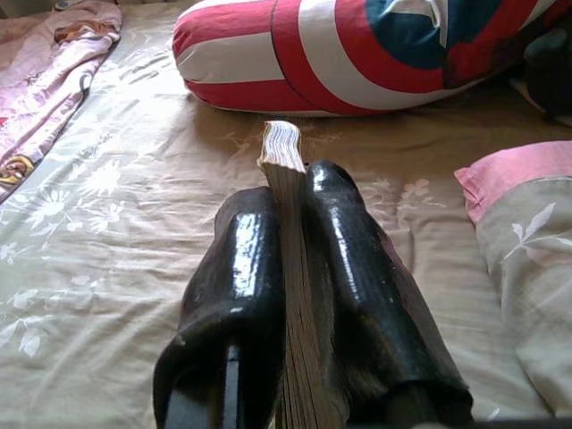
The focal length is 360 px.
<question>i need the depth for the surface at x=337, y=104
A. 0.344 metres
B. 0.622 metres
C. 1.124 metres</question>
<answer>B</answer>
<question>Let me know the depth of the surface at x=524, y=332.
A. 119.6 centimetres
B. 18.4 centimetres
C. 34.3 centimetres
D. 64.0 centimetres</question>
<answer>C</answer>
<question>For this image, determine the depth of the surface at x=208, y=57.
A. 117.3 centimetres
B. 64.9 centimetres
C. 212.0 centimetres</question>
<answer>B</answer>
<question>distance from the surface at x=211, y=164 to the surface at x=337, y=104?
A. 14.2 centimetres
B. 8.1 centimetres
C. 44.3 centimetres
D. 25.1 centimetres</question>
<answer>D</answer>
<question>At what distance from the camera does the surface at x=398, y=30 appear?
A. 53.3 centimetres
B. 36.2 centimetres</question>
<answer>A</answer>
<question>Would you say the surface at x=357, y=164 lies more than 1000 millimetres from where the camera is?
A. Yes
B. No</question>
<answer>B</answer>
